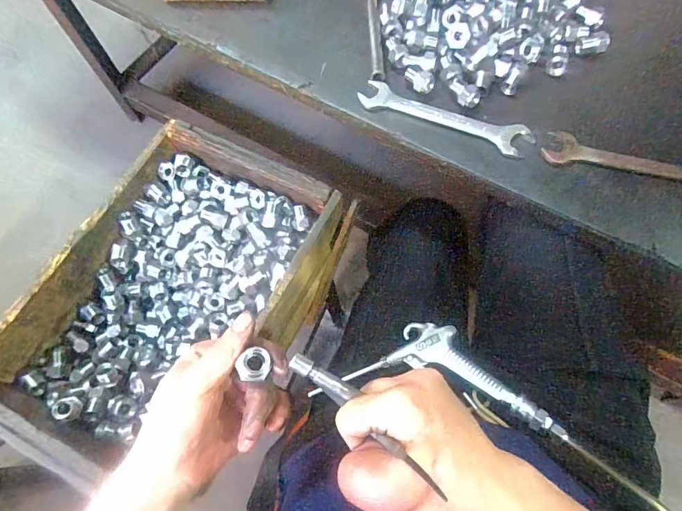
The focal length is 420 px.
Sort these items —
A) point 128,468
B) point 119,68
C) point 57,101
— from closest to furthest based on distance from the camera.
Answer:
point 128,468
point 119,68
point 57,101

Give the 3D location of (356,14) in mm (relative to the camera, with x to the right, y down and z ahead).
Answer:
(18, -272, 472)

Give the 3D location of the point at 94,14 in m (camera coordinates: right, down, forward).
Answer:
(-0.539, -0.529, 0.946)

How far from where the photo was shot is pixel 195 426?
0.27 metres

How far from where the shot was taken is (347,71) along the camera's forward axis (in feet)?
1.48

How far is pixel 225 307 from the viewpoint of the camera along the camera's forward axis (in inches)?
18.78

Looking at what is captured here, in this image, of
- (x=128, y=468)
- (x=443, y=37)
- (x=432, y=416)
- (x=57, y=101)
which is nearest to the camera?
(x=432, y=416)

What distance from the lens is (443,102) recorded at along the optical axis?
1.426 feet

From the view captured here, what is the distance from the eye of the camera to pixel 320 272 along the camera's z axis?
20.05 inches

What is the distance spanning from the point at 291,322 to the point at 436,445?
302 mm

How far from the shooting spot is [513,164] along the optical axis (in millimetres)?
411

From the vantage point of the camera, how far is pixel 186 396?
27.3cm

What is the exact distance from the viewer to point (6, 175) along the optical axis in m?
1.34

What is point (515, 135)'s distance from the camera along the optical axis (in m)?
0.41

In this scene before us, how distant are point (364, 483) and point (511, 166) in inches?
12.78

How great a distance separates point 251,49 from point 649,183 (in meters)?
0.44

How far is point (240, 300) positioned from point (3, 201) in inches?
53.45

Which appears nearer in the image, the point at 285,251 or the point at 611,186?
the point at 611,186

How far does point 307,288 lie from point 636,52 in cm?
44.4

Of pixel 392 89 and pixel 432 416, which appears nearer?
pixel 432 416

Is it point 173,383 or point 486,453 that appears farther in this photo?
point 173,383

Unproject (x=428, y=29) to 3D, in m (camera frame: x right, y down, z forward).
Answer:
(0.093, -0.242, 0.445)

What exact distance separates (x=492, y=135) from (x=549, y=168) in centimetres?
6.5
